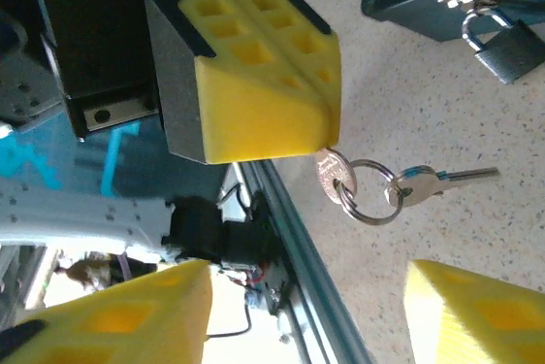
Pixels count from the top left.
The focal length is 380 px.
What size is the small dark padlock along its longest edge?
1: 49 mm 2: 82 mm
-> 1: 49 mm
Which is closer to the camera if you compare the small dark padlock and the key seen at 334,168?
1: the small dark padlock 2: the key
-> 2: the key
